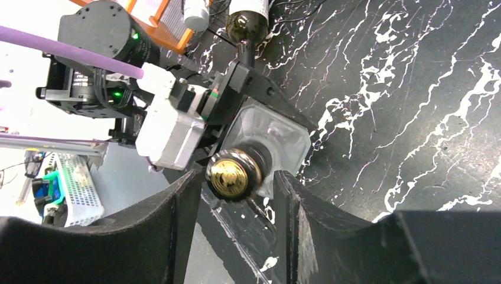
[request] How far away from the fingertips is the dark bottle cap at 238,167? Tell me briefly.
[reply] The distance separating the dark bottle cap at 238,167 from the fingertips is 2 centimetres.
